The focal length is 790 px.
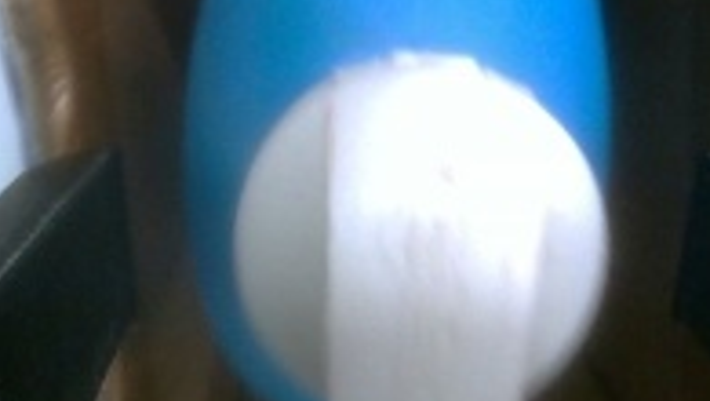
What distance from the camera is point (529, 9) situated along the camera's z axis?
3.77 inches

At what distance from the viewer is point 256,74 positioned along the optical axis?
0.283ft

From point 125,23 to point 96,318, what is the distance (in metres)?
0.059

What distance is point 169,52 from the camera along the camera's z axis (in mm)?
151

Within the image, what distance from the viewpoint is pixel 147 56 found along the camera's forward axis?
0.450ft

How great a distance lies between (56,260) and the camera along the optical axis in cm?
7.7

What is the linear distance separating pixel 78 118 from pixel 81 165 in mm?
14

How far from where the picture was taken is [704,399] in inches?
4.40

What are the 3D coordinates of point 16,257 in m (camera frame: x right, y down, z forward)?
(-0.030, 0.005, 0.070)

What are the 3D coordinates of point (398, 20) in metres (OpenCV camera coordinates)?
(0.005, -0.021, 0.091)

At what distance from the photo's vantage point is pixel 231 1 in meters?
0.098

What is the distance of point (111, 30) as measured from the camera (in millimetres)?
120

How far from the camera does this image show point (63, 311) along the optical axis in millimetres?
79

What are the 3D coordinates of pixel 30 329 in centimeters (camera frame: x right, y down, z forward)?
(-3.0, 1.2, 7.2)
